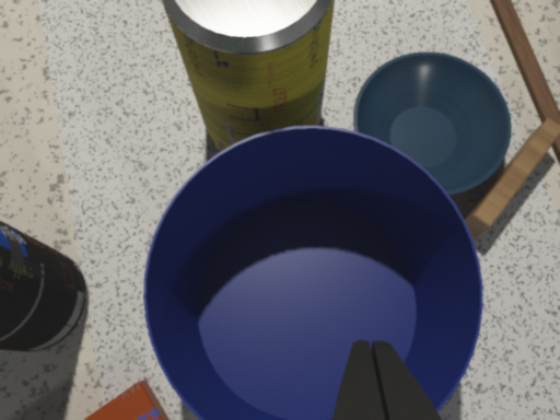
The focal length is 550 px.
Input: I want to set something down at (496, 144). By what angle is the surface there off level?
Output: 49°
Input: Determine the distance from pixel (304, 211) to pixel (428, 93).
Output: 9.7 cm
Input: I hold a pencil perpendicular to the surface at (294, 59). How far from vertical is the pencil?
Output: 90°
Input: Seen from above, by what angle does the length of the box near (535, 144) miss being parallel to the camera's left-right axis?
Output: 50°
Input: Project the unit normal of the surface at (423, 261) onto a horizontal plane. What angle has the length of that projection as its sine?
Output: 84°
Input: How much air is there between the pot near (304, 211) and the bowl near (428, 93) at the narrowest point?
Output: 1.5 cm
